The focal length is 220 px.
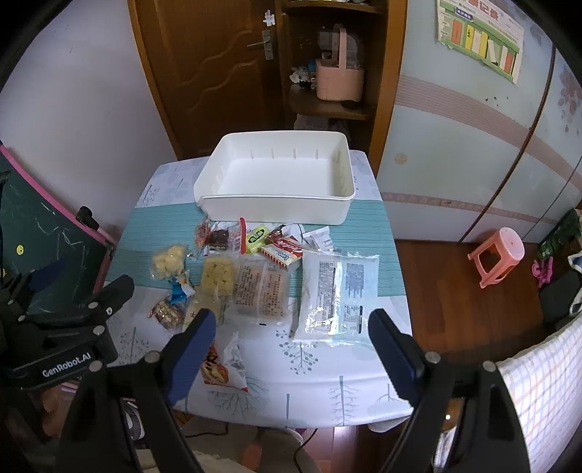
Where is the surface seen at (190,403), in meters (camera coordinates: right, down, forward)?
(-0.164, 0.247, 0.269)

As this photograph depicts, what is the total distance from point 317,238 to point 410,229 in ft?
2.993

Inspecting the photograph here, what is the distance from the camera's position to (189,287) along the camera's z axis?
349 mm

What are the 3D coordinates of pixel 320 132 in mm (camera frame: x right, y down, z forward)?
(69, -286, 486)

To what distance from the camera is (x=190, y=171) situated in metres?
0.571

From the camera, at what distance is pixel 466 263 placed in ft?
3.539

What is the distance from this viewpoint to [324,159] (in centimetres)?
54.6

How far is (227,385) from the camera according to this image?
25.2 cm

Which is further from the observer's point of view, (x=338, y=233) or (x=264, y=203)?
(x=338, y=233)

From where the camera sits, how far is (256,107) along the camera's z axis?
1.147 m

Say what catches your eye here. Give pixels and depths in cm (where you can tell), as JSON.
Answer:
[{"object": "empty white bin", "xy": [276, 182], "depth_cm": 51.1}, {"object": "red wafer bar", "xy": [282, 251], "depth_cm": 35.8}, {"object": "large clear-blue pack", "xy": [335, 295]}, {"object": "pink stool", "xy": [498, 255]}, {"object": "red-and-white jujube bag", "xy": [218, 368], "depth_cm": 25.4}, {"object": "clear cracker pack", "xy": [262, 287]}]

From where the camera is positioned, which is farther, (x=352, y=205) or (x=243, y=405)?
(x=352, y=205)

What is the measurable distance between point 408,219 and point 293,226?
2.754 feet

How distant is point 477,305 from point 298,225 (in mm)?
1226

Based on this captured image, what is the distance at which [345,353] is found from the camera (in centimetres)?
30.9

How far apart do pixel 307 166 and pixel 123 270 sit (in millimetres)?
519

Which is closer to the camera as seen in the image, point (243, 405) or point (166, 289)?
point (243, 405)

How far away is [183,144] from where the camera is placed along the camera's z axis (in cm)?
135.7
